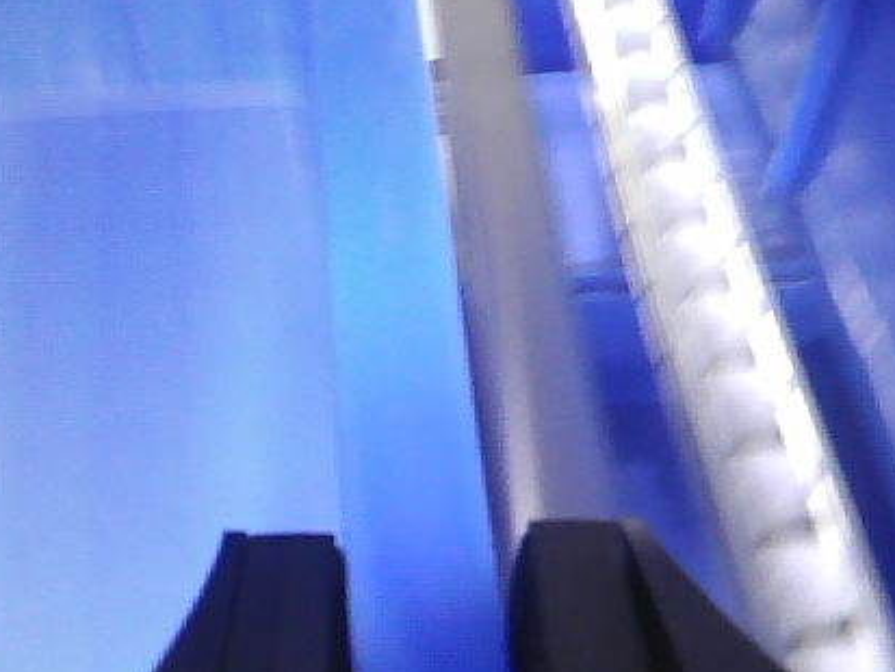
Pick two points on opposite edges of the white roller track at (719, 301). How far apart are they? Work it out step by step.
True size ≈ 4.7 cm
Endpoints: (645, 328), (767, 284)
Apparent size = √((767 − 645)² + (328 − 284)²) = 130 px
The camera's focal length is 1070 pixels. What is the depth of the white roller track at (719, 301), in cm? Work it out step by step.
Depth = focal length × true size / apparent size = 1070 × 4.7 / 130 = 38.7 cm
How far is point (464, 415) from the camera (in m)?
0.144
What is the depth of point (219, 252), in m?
0.308
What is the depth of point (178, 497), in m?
0.276
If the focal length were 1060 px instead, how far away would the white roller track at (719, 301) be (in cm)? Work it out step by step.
Depth = focal length × true size / apparent size = 1060 × 4.7 / 130 = 38.3 cm
